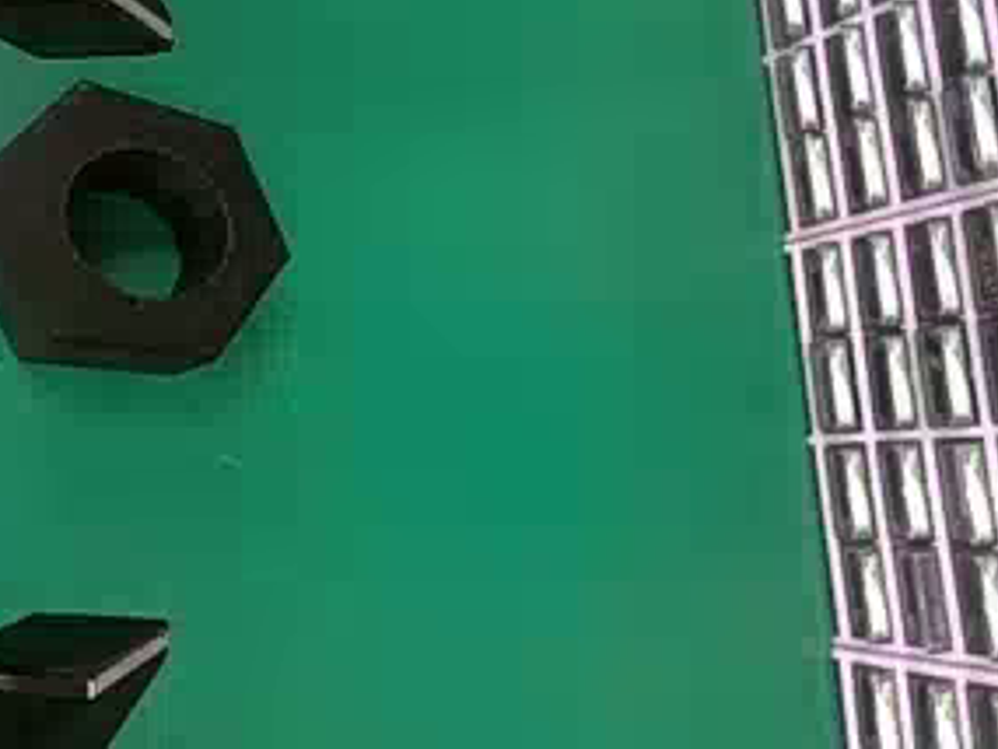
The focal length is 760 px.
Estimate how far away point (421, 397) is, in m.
0.365
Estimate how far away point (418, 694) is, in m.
0.338
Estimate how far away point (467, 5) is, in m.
0.426
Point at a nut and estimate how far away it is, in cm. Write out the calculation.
Pixel: (1, 267)
Edge pixels: (53, 102), (186, 368)
Span in the image = sqrt((186 - 53)^2 + (368 - 102)^2) = 297 px
Real span: about 9.1 cm
Distance = focal length * real span / span in the image = 760 * 9.1 / 297 = 23.3 cm
